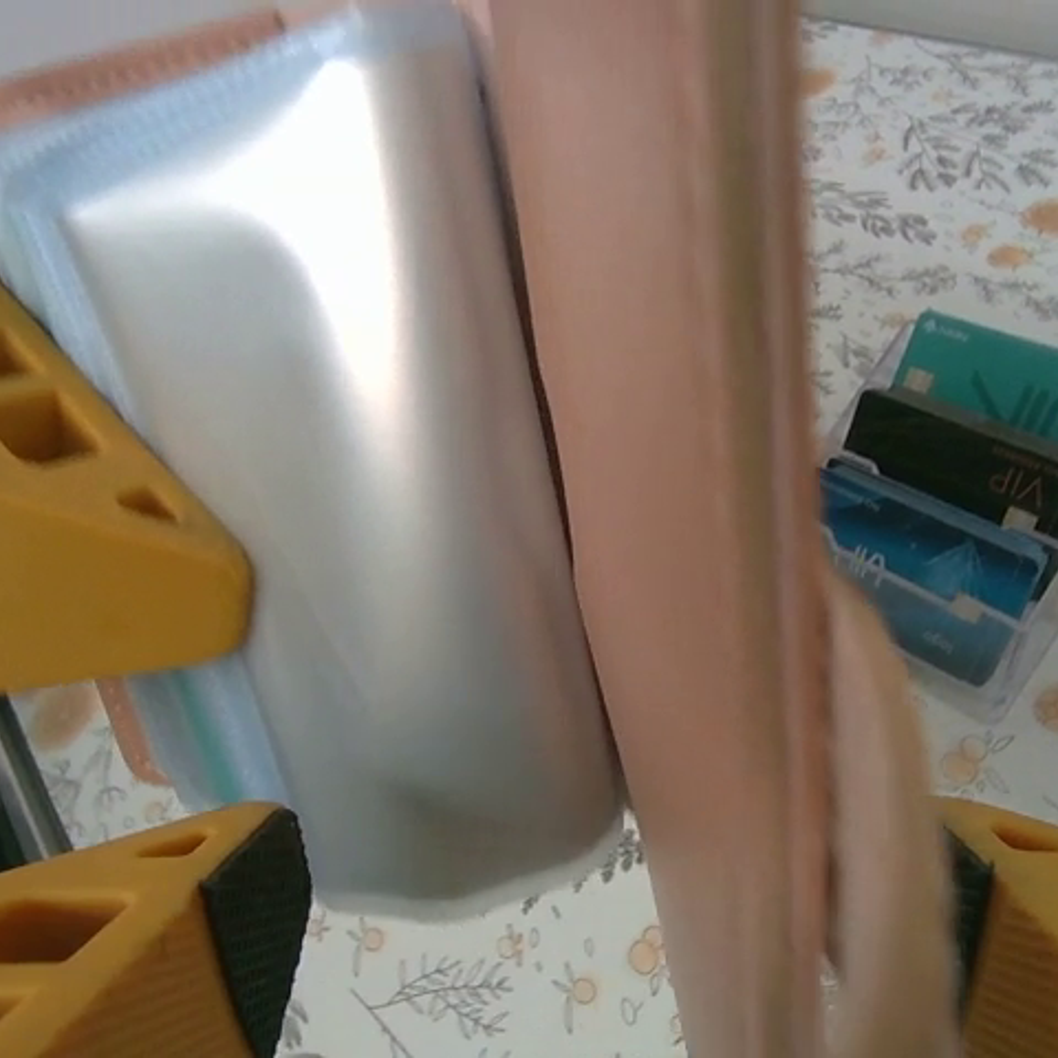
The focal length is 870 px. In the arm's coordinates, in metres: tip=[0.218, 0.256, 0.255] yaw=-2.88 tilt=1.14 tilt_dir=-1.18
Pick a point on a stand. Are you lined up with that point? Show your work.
Stand: at (977, 530)
Going straight down, the gripper lands: below the picture
Error right in the picture ≈ 0.092 m
Error up in the picture ≈ 0.162 m
Picture right, in the arm's axes = (cos(yaw), sin(yaw)) = (cos(-2.88), sin(-2.88)) = (-0.966, -0.259)
Picture up, in the arm's axes = (-sin(yaw), cos(yaw)) = (0.259, -0.966)
Move = error right × picture right + error up × picture up = 0.092 × (-0.966, -0.259) + 0.162 × (0.259, -0.966) = (-0.047, -0.180) m
Goal = tip + move = (0.218, 0.256) + (-0.047, -0.180) = (0.171, 0.076) m
Distance to move = √((-0.047)² + (-0.180)²) = 0.186 m
Lined up (within 0.02 m)? 0.186 ≥ 0.02, so no
